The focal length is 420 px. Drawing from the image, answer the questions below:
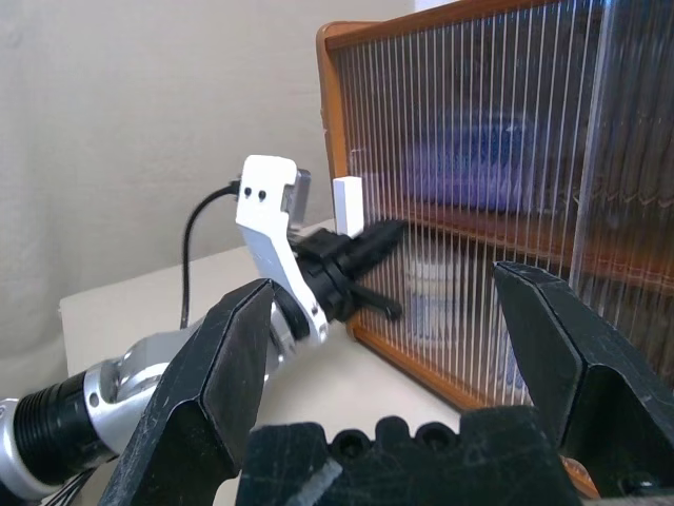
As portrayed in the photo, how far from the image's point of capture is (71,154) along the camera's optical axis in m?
0.659

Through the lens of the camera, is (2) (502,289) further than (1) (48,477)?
No

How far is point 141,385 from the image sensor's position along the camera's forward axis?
22.9 centimetres

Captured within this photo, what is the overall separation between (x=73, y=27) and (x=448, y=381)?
72.3cm

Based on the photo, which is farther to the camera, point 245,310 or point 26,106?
point 26,106

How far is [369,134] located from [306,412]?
227 millimetres

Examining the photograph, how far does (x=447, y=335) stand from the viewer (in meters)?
0.320

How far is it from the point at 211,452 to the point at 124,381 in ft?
0.640

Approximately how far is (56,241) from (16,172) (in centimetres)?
12.3

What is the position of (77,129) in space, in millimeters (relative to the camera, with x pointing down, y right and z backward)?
(-204, -412, -656)

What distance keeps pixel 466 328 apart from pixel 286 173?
17.7 centimetres

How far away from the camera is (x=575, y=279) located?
22.4cm

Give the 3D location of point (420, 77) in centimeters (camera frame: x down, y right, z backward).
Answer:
(-11.8, 6.0, -27.0)

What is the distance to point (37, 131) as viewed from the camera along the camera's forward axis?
0.622 meters

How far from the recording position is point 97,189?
0.696 meters

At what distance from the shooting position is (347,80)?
1.090 feet

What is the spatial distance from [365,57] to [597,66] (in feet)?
0.551

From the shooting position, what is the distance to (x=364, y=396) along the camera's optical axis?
34.7 centimetres

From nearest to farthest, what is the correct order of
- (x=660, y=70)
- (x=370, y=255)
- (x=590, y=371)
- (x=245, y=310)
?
(x=590, y=371)
(x=245, y=310)
(x=660, y=70)
(x=370, y=255)

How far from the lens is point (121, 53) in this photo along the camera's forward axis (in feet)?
2.172

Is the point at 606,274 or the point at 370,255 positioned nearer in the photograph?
the point at 606,274

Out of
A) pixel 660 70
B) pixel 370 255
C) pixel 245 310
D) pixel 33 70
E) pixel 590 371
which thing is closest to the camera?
pixel 590 371

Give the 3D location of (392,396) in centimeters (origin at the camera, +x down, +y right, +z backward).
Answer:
(12.0, 5.2, -34.6)
